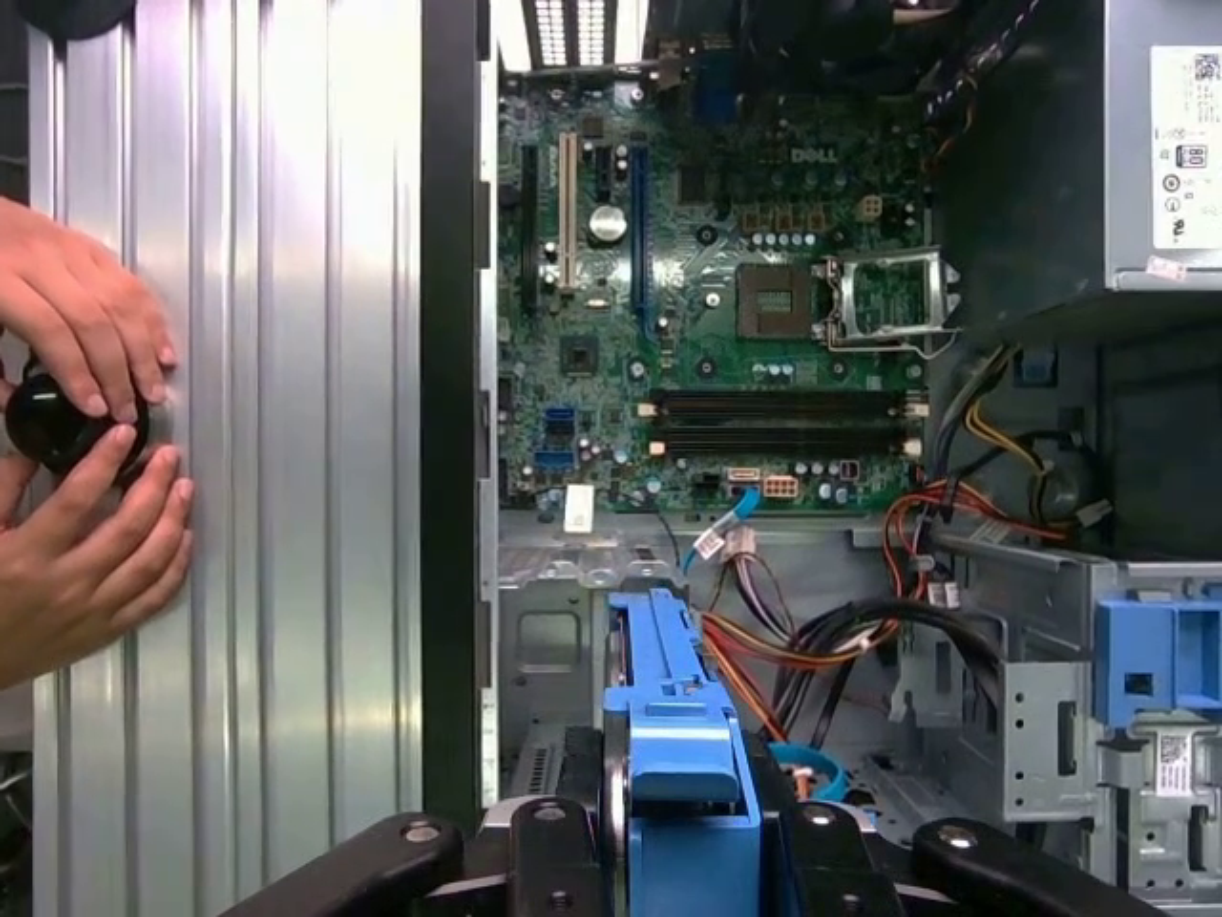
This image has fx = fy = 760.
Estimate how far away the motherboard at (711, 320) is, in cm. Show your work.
True span: about 22.6 cm
Endpoints: (710, 508), (714, 107)
Span in the image = sqrt((714 - 710)^2 + (508 - 107)^2) = 401 px
Distance from the camera = focal length * true span / span in the image = 760 * 22.6 / 401 = 42.8 cm
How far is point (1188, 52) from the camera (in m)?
0.29
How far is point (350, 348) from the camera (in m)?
0.44
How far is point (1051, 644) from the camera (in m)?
0.31
